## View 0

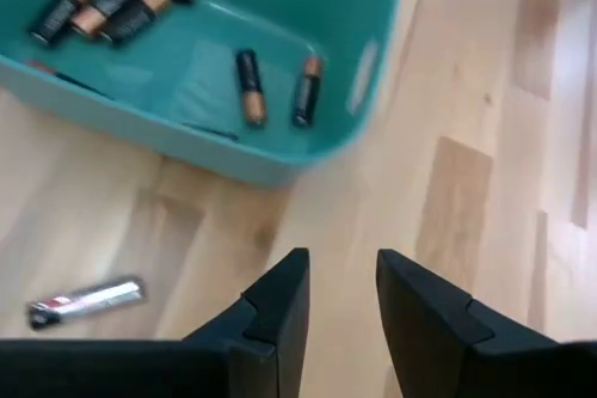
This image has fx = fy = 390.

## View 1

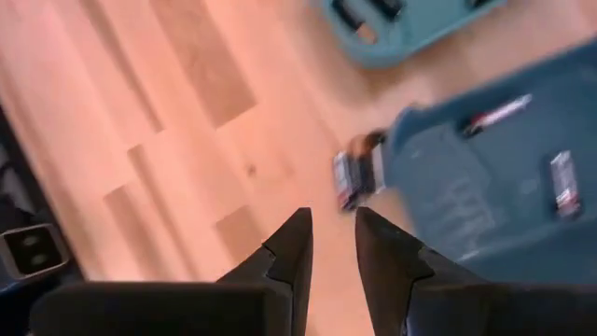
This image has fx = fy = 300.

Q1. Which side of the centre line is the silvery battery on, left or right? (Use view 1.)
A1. right

